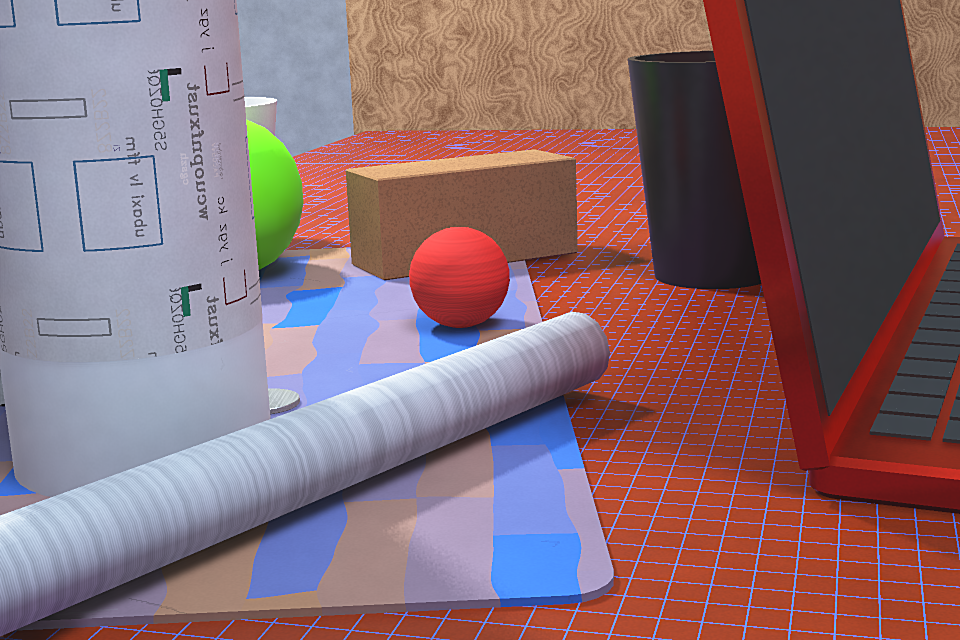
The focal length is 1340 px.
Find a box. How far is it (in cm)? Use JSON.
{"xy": [462, 195], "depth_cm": 62.9}
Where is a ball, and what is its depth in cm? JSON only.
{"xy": [459, 277], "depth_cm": 51.1}
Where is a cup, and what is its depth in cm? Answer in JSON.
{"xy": [690, 173], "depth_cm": 57.3}
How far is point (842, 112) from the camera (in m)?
0.436
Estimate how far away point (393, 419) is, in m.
0.368
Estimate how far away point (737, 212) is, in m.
0.576
